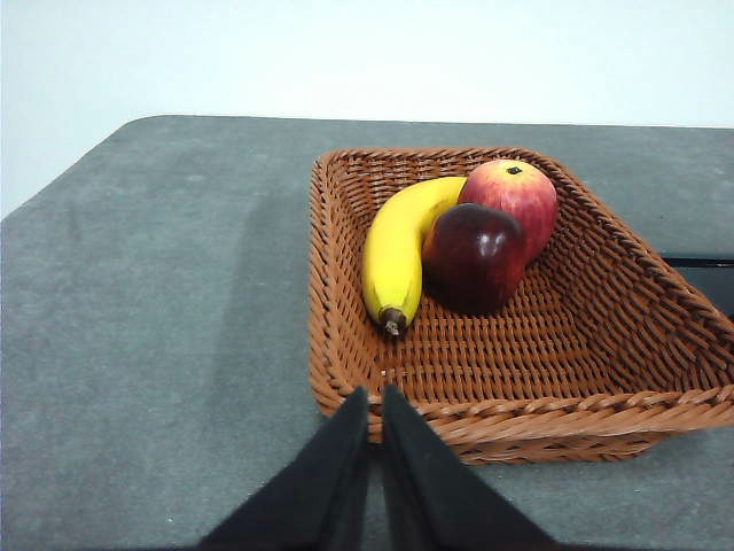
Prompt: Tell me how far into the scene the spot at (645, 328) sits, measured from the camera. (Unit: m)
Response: ~0.276 meters

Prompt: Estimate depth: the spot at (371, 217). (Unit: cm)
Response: ~42.8 centimeters

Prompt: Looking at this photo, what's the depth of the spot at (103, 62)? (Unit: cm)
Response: ~65.3 centimeters

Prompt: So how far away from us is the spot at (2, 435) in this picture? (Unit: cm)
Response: ~25.1 centimeters

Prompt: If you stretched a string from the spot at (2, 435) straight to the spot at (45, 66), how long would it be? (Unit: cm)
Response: ~57.2 centimeters

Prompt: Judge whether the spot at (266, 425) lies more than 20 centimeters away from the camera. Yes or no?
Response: yes

